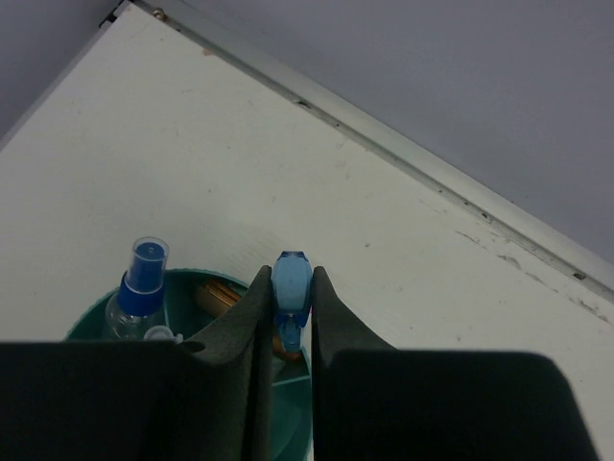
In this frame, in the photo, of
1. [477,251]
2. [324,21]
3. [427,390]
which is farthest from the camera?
[477,251]

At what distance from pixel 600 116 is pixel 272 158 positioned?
234mm

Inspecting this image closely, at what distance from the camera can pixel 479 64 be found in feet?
0.785

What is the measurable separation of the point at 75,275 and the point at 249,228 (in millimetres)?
148

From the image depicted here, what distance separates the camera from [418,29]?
0.244 meters

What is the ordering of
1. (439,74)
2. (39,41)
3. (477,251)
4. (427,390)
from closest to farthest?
1. (427,390)
2. (439,74)
3. (477,251)
4. (39,41)

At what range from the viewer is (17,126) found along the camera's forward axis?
1.121ft

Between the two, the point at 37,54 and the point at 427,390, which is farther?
the point at 37,54

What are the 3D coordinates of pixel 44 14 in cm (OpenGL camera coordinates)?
(-24.3, 19.7, -33.5)

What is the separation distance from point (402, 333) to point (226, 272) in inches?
5.98

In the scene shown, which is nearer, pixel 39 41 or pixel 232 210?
pixel 232 210

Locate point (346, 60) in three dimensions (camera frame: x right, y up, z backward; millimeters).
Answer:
(28, 145, -313)

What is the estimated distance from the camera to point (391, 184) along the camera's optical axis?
32.9cm

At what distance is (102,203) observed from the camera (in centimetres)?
31.7

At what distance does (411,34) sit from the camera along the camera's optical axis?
0.251m

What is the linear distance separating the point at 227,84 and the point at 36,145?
17.6cm

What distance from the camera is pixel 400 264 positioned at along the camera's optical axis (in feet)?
1.032

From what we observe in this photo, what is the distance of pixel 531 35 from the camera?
0.666 ft

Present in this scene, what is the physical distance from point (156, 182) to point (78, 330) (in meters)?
0.150

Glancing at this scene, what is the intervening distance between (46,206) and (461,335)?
1.196 ft

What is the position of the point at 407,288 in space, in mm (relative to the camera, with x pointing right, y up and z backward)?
(78, -46, -311)

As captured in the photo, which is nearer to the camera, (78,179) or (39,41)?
(78,179)

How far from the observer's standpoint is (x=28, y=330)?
29.4cm
